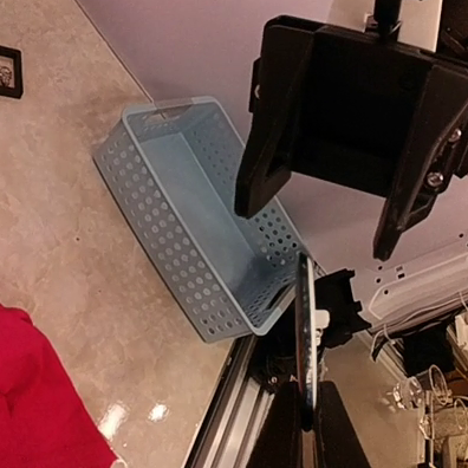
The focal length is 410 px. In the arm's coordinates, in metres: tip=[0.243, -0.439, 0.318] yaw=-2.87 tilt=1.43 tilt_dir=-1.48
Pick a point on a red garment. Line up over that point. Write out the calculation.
Red garment: pixel (2, 409)
Spot straight below the gripper: (2, 446)
Offset right in the image ≈ -0.009 m
Offset up in the image ≈ 0.026 m
Image right, in the arm's axes = (cos(yaw), sin(yaw)) = (cos(-2.87), sin(-2.87)) = (-0.963, -0.268)
Image up, in the arm's axes = (-sin(yaw), cos(yaw)) = (0.268, -0.963)
Move = offset right × image right + offset up × image up = -0.009 × (-0.963, -0.268) + 0.026 × (0.268, -0.963) = (0.016, -0.023) m
New position = tip + move = (0.243, -0.439) + (0.016, -0.023) = (0.259, -0.462) m
Length of the move = √(0.016² + (-0.023)²) = 0.028 m
Lined up before the move (within 0.02 m)? 0.028 ≥ 0.02, so no
